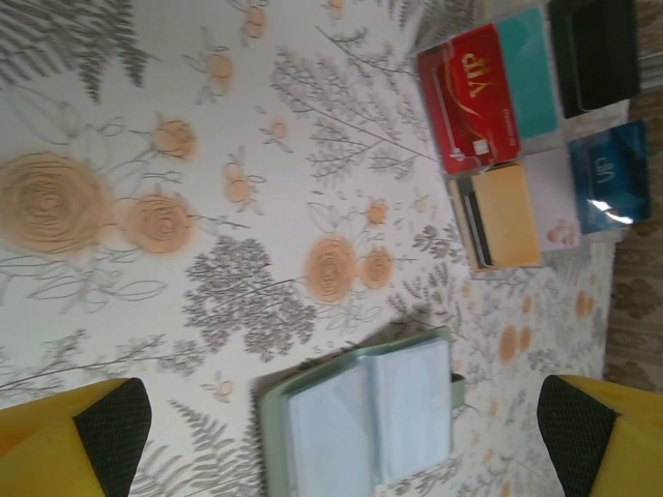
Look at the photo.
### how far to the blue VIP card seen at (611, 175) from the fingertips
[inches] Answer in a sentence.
The Euclidean distance from the gripper fingertips to the blue VIP card seen at (611, 175) is 13.0 inches.

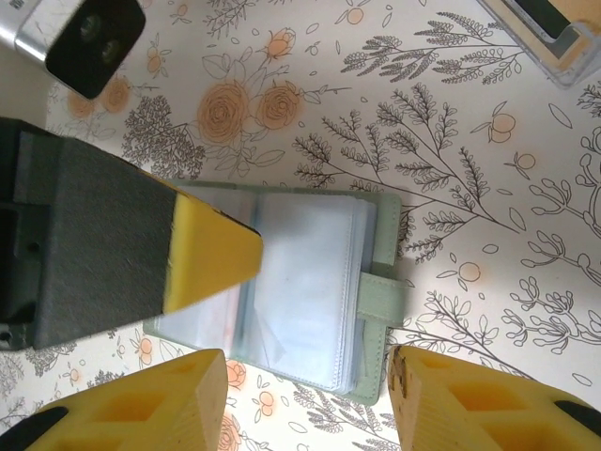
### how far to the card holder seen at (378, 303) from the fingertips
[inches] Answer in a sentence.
The Euclidean distance from the gripper fingertips to the card holder seen at (378, 303) is 3.3 inches.

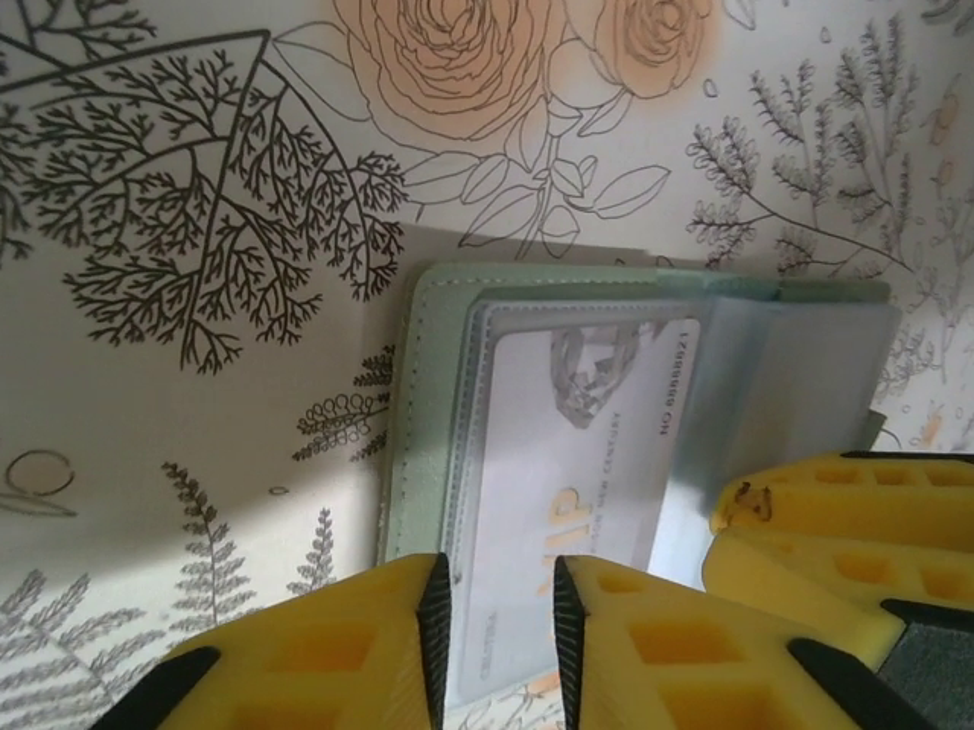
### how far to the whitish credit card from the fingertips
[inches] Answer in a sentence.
The Euclidean distance from the gripper fingertips to the whitish credit card is 1.7 inches.

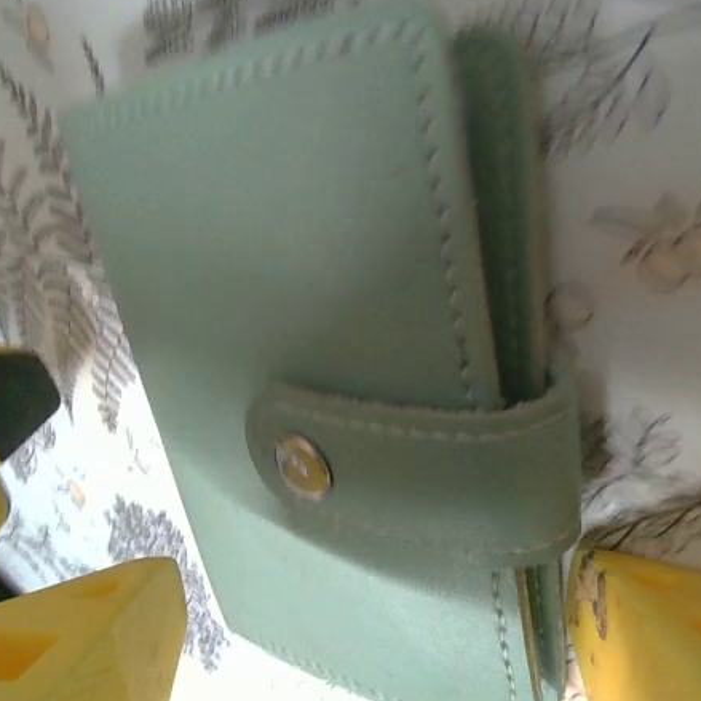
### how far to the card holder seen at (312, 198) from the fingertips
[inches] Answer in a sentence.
The Euclidean distance from the gripper fingertips to the card holder is 2.2 inches.

